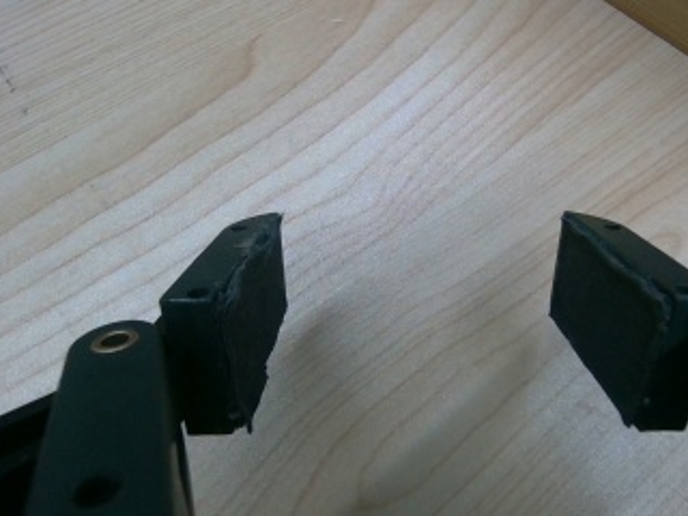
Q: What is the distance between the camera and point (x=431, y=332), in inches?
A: About 4.4 in.
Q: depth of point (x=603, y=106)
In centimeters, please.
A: Estimated at 13.4 cm.
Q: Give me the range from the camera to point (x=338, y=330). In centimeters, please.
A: About 11.4 cm.
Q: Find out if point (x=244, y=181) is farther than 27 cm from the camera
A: No.
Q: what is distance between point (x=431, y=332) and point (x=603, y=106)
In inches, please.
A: About 3.5 in apart.
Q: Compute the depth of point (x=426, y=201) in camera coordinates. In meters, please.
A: Point (x=426, y=201) sits about 0.126 m away.
